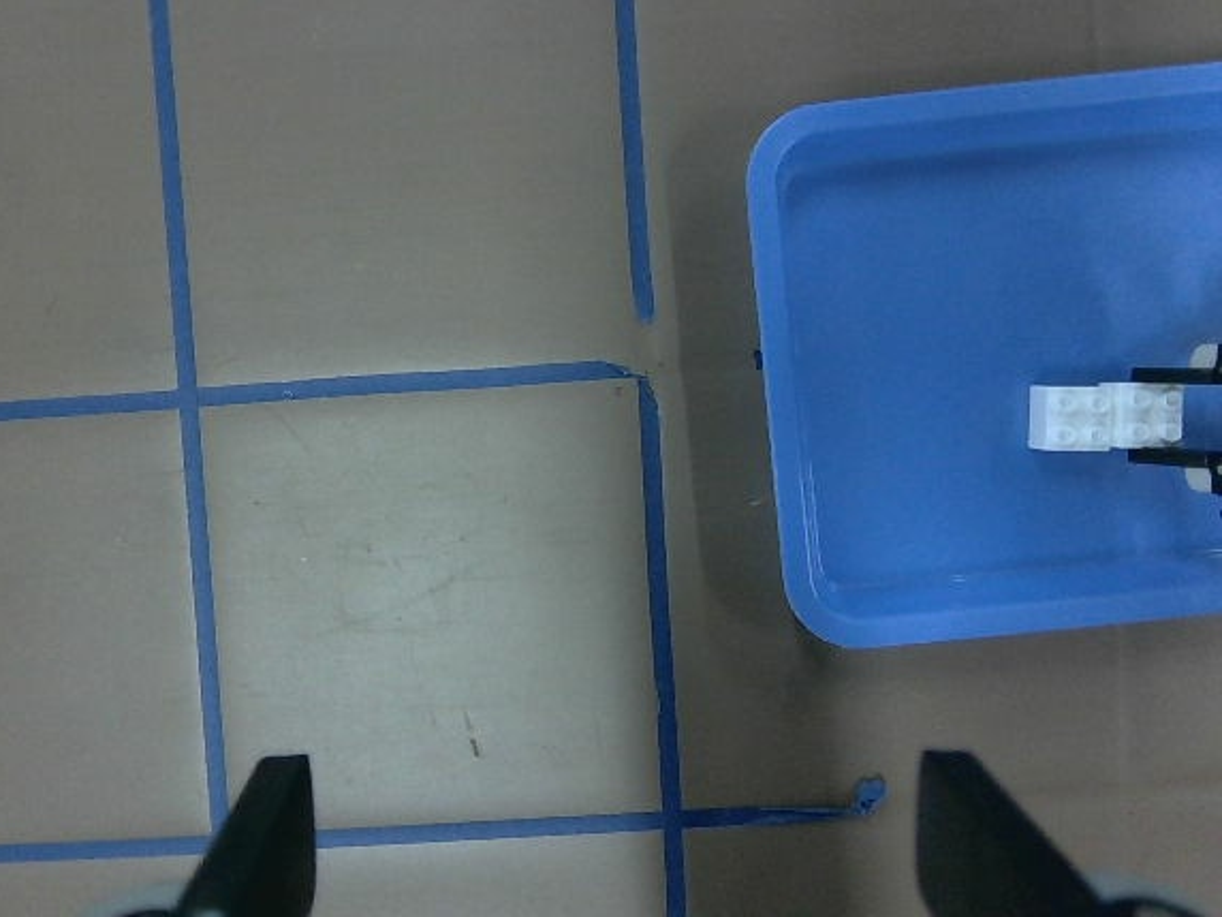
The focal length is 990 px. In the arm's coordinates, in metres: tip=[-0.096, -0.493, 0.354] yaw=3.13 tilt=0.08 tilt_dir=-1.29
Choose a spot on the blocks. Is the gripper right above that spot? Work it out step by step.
Blocks: at (1105, 413)
Going straight down, the gripper lands at: (585, 498)
Gap right in the picture: about 0.258 m
Gap up in the picture: about 0.043 m
Picture right, in the arm's axes = (cos(yaw), sin(yaw)) = (cos(3.13), sin(3.13)) = (-1.000, 0.012)
Picture up, in the arm's axes = (-sin(yaw), cos(yaw)) = (-0.012, -1.000)
Move = gap right * picture right + gap up * picture up = 0.258 * (-1.000, 0.012) + 0.043 * (-0.012, -1.000) = (-0.259, -0.040) m
Target = tip + move = (-0.096, -0.493) + (-0.259, -0.040) = (-0.355, -0.533) m
Distance to move = sqrt((-0.259)^2 + (-0.040)^2) = 0.262 m
Lined up (within 0.02 m)? 0.262 >= 0.02, so no
